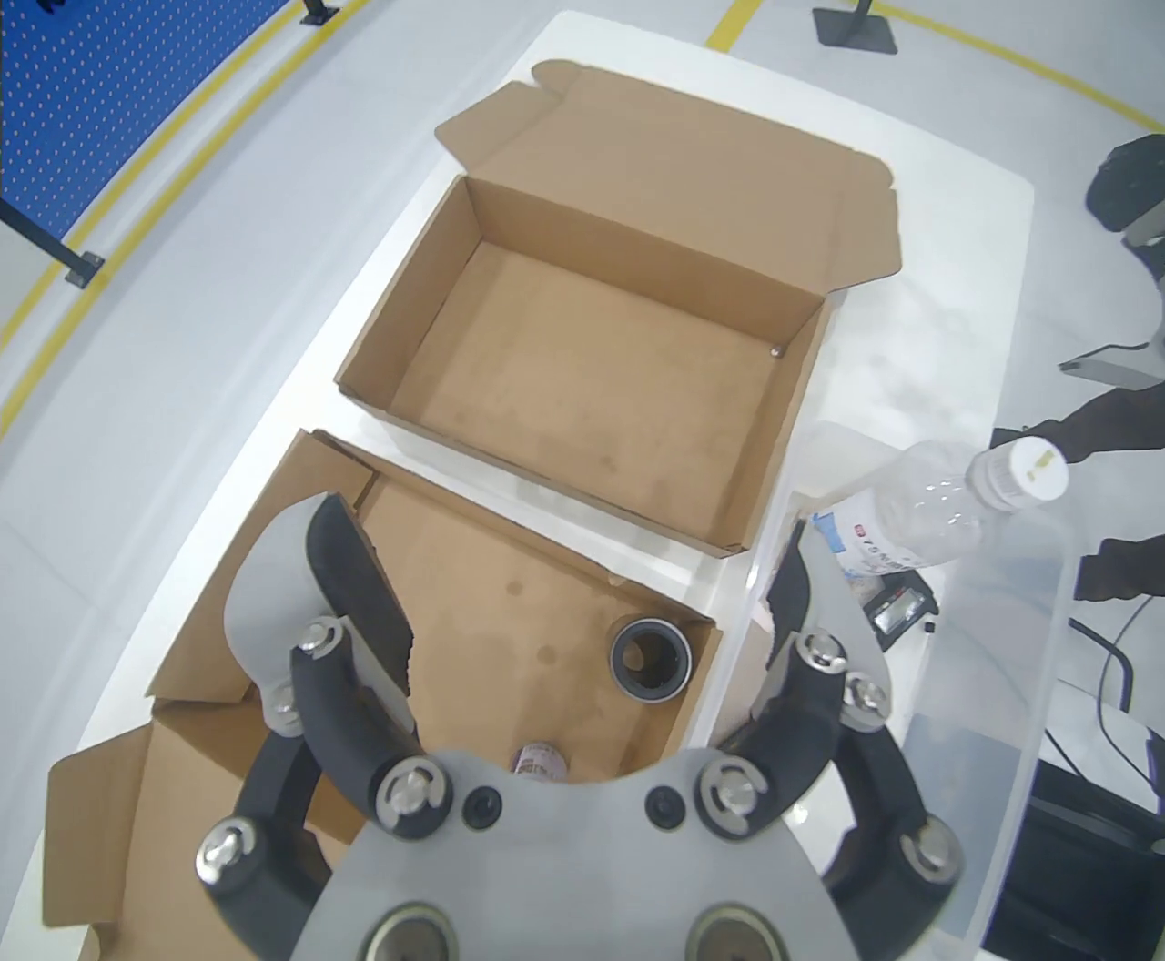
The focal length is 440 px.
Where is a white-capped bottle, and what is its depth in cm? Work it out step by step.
Location: (928, 509)
Edge pixels: (911, 446), (975, 548)
Size in the image = sqrt((975 - 911)**2 + (548 - 446)**2) = 120 px
True size ~ 6.0 cm
Distance from the camera = focal length * true size / size in the image = 440 * 6.0 / 120 = 22.0 cm
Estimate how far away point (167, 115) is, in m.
1.463
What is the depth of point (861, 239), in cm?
35.3
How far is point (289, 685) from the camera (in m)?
0.084
